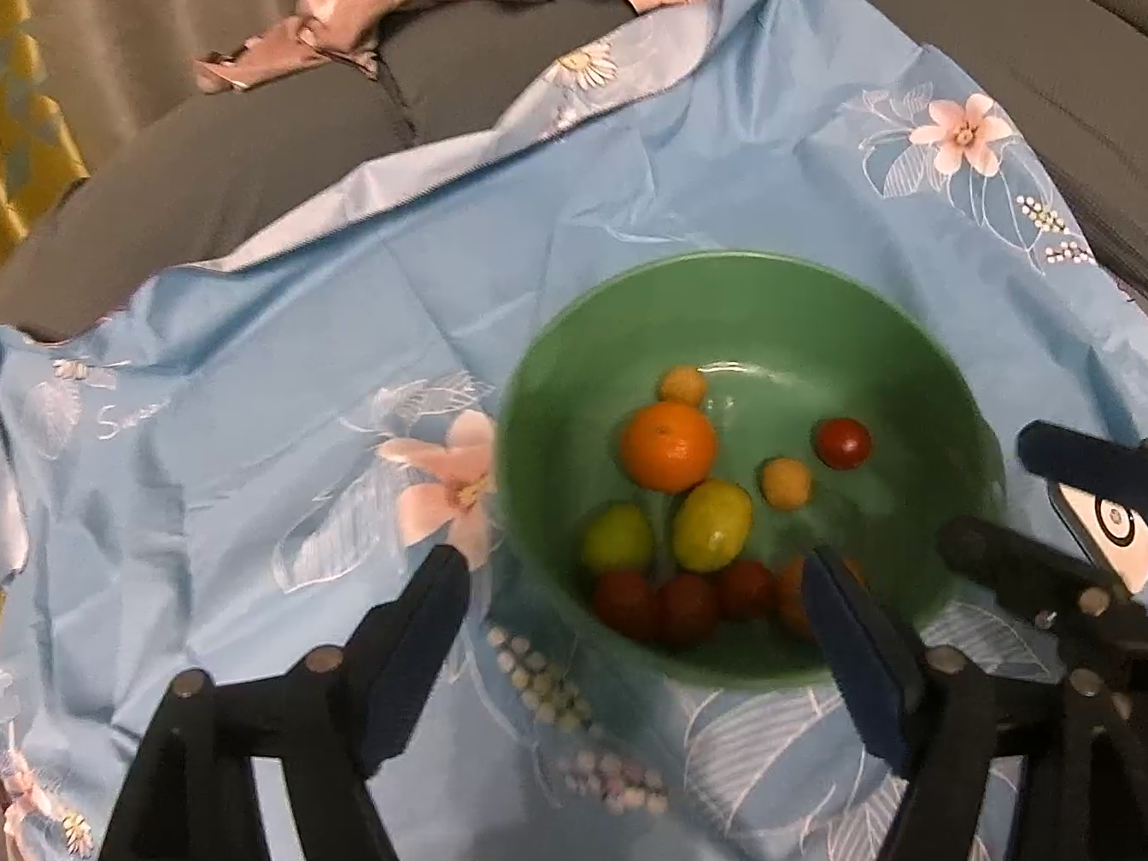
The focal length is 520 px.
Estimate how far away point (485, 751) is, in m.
0.195
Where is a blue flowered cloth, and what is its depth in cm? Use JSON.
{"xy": [205, 480], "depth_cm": 27.6}
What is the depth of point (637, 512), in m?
0.240
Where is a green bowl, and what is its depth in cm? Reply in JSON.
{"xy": [793, 346], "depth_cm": 28.2}
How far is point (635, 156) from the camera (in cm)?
40.1
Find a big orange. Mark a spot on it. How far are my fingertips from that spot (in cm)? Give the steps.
Where the fingertips would meet: at (640, 553), depth ≈ 13.1 cm
Big orange: at (670, 438), depth ≈ 24.4 cm
Forward = object depth − fingertip depth = 24.4 − 13.1 = 11.3 cm
Right of the fingertips ≈ 1.4 cm
Down from the fingertips ≈ -2.5 cm
Distance = √(forward² + right² + down²) = √(11.3² + 1.4² + (-2.5)²) = 11.7 cm
